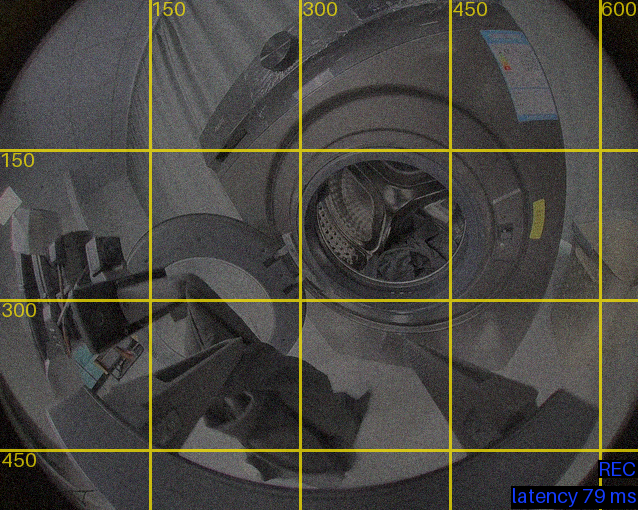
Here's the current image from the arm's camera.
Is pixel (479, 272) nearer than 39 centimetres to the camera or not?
Yep.
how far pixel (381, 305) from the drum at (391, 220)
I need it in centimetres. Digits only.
29.9
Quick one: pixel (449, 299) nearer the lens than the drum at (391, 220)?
Yep.
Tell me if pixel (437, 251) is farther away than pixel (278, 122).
Yep.
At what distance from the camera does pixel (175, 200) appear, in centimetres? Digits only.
158.5
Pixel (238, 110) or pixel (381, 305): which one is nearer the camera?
pixel (238, 110)
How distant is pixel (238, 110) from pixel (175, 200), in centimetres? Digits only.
208.8
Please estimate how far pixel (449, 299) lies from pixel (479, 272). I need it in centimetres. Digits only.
7.8
